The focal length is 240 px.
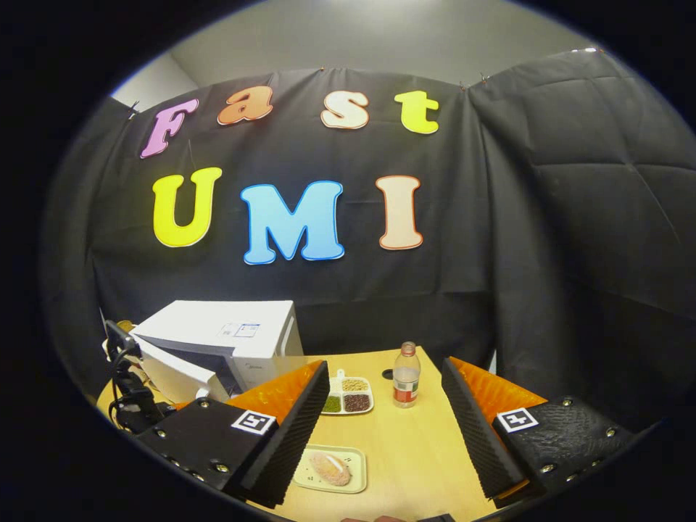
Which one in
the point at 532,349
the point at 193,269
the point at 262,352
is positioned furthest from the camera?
the point at 193,269

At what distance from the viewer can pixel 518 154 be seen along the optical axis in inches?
20.97

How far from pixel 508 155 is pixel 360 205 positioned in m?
0.578

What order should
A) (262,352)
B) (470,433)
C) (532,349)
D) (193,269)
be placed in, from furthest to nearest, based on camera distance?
(193,269) > (532,349) > (262,352) > (470,433)

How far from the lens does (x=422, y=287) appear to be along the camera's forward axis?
0.813m

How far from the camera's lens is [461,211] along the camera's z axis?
0.754 m

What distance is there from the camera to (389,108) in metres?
0.729

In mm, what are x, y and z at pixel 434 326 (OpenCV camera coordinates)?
(334, 295, 827)

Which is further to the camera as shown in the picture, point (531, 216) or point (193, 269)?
point (193, 269)

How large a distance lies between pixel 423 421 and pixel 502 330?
0.437m

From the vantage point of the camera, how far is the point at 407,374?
427 mm

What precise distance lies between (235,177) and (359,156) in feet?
1.465

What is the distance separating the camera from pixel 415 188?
2.530ft

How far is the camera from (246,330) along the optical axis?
0.451 m

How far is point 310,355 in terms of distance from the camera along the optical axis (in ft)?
2.596

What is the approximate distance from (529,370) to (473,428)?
0.743 metres

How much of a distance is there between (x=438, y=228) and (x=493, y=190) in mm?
265

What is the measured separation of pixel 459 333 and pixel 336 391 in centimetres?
57.2

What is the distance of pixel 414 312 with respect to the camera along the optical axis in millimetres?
819

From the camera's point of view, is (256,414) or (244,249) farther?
(244,249)

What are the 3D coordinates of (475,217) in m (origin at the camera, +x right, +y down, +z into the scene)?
(0.457, -0.184, 0.735)

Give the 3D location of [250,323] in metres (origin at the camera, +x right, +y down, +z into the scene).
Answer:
(-0.230, 0.159, 0.482)
